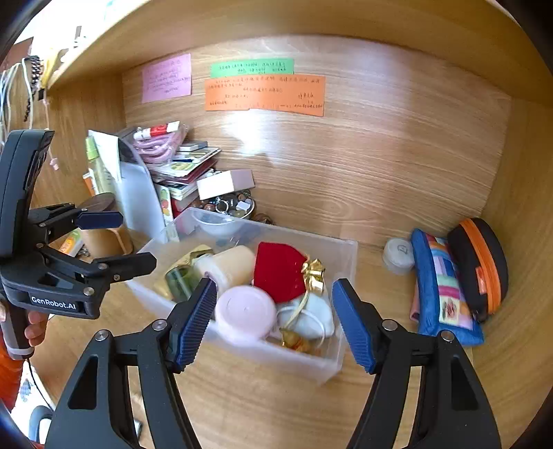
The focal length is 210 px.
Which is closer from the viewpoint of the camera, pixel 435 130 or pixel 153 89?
pixel 435 130

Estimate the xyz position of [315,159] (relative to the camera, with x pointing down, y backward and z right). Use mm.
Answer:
(-113, -325, 68)

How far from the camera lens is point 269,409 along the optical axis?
16.1 centimetres

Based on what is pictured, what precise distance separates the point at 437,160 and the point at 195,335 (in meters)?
0.36

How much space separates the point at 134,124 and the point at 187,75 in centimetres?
20.4

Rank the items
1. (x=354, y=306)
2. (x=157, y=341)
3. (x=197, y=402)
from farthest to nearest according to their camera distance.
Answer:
(x=197, y=402) → (x=354, y=306) → (x=157, y=341)

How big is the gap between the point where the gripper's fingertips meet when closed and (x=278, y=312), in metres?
0.11

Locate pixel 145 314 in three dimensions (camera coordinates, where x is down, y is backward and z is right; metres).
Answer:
(0.119, -0.242, -0.178)

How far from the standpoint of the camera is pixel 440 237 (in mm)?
303

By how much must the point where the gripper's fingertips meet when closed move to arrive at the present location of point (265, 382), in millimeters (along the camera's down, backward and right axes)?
(128, -58, -9)

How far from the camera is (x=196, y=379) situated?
18.2 centimetres

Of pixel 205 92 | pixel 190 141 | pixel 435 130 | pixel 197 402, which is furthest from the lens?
pixel 190 141

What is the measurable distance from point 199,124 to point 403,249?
43.4cm

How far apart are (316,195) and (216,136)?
211 millimetres

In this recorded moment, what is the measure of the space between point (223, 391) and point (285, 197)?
1.043ft

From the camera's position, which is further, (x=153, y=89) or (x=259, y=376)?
(x=153, y=89)

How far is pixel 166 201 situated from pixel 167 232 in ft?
0.23

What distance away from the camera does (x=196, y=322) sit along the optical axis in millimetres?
82

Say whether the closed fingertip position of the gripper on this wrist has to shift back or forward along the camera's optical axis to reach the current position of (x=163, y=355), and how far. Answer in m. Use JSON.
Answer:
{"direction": "back", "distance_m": 0.071}

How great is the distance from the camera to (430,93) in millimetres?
194

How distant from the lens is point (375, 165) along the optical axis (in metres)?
0.29

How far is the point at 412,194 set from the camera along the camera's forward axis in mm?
292

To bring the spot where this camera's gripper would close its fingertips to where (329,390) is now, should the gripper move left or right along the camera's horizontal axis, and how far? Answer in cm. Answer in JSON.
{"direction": "right", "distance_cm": 6.0}

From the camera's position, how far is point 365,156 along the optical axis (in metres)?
0.29

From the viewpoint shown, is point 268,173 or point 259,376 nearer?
point 259,376

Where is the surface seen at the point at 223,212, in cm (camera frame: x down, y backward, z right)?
(-2.7, -34.0, -8.1)

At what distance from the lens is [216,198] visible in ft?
1.18
